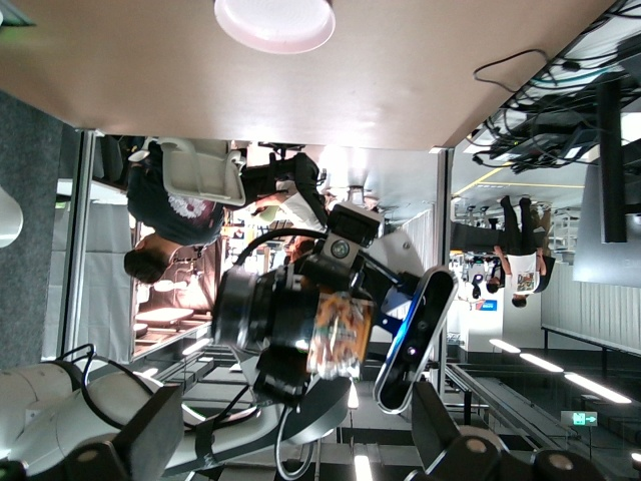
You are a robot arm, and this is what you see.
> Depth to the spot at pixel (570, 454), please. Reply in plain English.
The spot at pixel (570, 454) appears at a camera distance of 9.5 centimeters.
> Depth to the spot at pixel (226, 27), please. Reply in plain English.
The spot at pixel (226, 27) appears at a camera distance of 64.1 centimeters.
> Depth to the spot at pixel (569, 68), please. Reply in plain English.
The spot at pixel (569, 68) appears at a camera distance of 75.9 centimeters.
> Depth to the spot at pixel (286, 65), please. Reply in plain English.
The spot at pixel (286, 65) appears at a camera distance of 79.2 centimeters.
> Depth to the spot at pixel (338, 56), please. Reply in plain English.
The spot at pixel (338, 56) appears at a camera distance of 74.8 centimeters.
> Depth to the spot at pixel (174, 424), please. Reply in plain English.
The spot at pixel (174, 424) appears at a camera distance of 14.4 centimeters.
